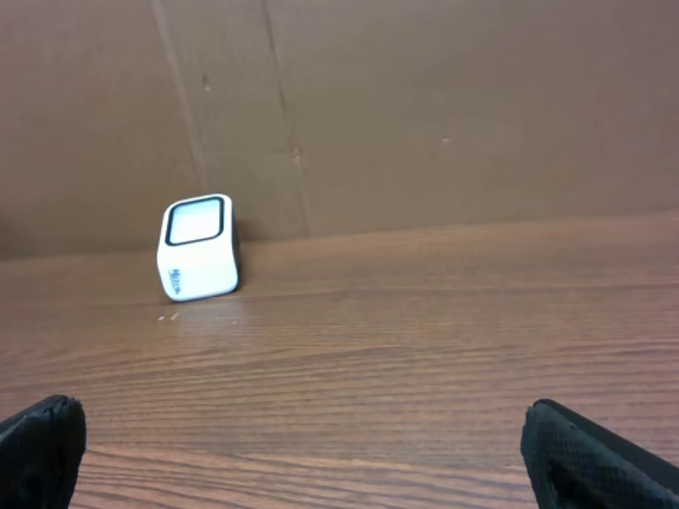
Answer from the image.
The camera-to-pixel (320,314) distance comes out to forty-seven centimetres.
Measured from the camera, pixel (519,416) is thirty-two centimetres away.
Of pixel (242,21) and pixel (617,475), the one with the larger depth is pixel (242,21).
